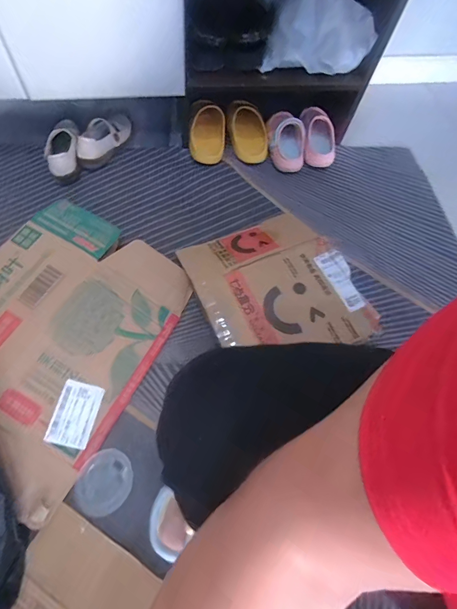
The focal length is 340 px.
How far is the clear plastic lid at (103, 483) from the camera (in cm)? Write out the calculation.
Edges: (103, 449), (103, 517)
Real span ≈ 11.3 cm
Apparent span = 517 − 449 = 68 px
Depth = focal length × real span ÷ apparent span = 340 × 11.3 ÷ 68 = 56.5 cm
